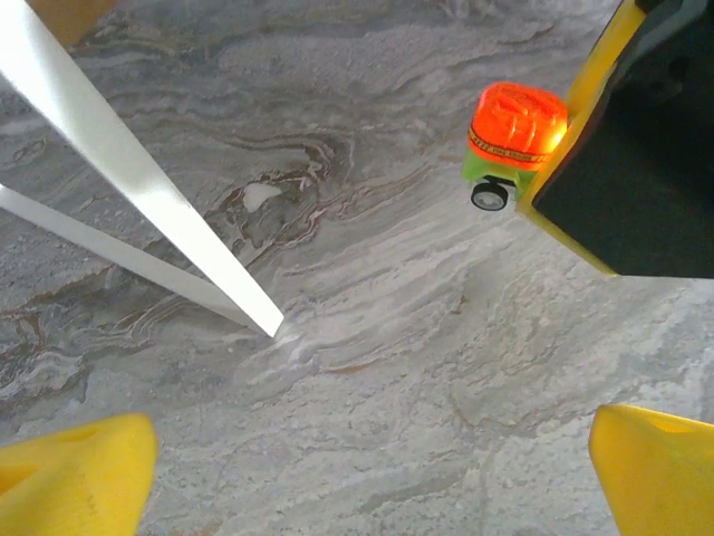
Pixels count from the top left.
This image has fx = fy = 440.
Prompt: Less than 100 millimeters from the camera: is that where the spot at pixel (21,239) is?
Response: No

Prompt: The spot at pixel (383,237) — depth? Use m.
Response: Looks like 0.232 meters.

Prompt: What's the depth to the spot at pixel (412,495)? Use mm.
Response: 179 millimeters or so.

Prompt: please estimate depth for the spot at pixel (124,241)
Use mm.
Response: 243 millimeters.

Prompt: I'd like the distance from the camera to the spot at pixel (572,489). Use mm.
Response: It's roughly 175 millimeters from the lens.

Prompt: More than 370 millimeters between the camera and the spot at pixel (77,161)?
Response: No

